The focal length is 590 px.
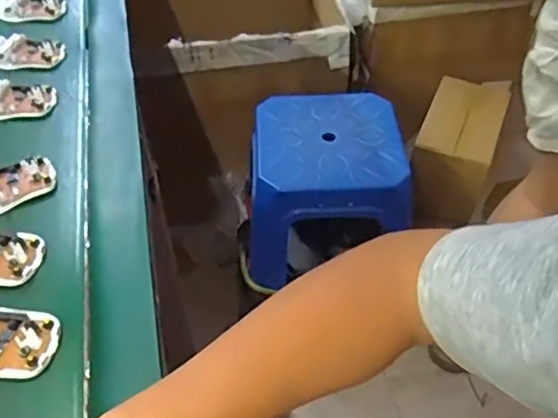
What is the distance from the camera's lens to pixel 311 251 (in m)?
1.23

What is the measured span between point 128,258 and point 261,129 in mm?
641

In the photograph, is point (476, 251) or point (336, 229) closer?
point (476, 251)

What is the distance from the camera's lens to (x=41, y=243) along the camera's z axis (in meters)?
0.51

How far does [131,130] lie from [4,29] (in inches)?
12.10

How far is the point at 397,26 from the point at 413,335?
1.27 meters

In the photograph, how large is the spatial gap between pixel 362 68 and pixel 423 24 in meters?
0.25

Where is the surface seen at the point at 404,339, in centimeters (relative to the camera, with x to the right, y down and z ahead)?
(7.8, 8.1, 37.1)

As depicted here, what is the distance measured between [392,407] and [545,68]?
71.4 cm

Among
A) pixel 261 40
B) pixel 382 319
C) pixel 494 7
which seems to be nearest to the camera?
pixel 382 319

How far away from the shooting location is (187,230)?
1481 millimetres

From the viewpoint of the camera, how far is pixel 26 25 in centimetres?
77.9

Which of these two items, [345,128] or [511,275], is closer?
[511,275]

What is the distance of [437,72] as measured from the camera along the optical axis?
5.277 ft

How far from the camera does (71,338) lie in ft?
1.50

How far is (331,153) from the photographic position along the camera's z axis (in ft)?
3.54

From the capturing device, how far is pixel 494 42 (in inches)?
58.38

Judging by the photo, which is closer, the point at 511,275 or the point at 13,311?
the point at 511,275

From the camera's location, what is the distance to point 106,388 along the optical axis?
439mm

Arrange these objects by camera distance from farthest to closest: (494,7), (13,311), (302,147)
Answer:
(494,7), (302,147), (13,311)

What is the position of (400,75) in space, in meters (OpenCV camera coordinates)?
(0.343, -0.376, 1.648)

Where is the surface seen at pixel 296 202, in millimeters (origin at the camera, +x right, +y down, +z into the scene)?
(32, -11, 1060)

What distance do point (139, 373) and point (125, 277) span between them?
0.291 ft
